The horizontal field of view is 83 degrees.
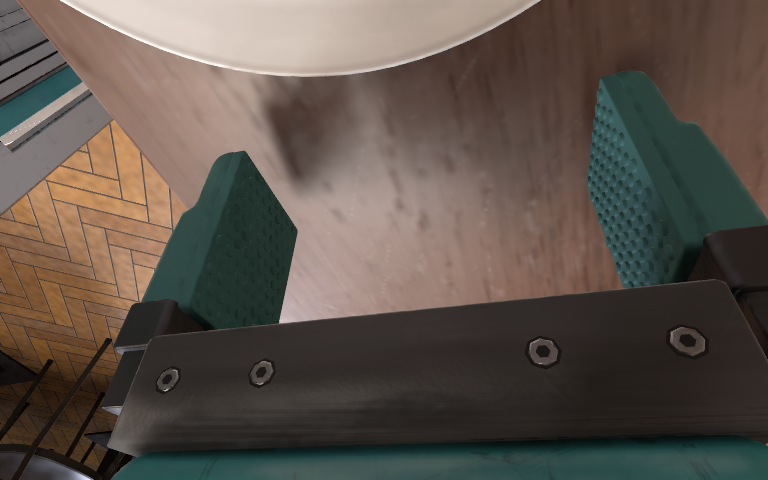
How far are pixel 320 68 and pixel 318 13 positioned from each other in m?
0.013

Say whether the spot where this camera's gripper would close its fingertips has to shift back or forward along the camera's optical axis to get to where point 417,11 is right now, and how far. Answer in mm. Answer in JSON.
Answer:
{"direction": "back", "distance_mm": 26}

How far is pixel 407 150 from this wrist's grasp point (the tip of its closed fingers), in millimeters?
20

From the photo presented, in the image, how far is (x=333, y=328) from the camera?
0.072 m

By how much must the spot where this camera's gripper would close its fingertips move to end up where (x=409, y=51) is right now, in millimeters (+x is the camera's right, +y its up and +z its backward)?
(-4, 25, 23)

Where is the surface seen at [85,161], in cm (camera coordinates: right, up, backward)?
(-83.9, 22.1, -122.0)

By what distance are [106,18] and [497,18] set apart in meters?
0.094

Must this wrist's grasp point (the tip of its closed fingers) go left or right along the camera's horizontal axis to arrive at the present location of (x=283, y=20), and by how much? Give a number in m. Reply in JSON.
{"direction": "left", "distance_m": 0.036}

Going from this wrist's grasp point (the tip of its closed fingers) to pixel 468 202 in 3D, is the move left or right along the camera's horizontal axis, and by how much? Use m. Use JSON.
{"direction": "right", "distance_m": 0.020}

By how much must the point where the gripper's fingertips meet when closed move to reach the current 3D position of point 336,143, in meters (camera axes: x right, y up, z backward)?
(-0.027, 0.011, -0.018)

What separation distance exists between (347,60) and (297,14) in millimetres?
16

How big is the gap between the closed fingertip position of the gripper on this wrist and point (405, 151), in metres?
0.020

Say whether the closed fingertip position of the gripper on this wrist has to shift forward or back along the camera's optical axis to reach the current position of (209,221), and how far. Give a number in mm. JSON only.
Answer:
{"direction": "back", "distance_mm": 20}

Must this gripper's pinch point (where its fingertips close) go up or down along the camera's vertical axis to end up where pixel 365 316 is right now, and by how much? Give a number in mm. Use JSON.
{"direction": "down", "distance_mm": 34}

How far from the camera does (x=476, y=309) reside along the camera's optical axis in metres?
0.067

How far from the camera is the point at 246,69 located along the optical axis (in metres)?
0.111

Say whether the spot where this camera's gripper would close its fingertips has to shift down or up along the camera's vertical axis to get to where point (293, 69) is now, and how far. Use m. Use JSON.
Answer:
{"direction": "up", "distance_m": 0.022}

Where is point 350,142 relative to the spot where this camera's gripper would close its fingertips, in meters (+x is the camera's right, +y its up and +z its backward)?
(-0.022, 0.011, -0.017)

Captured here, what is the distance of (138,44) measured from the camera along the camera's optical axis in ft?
0.426

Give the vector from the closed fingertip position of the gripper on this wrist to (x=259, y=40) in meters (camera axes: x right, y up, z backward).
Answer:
(-0.042, 0.029, 0.020)
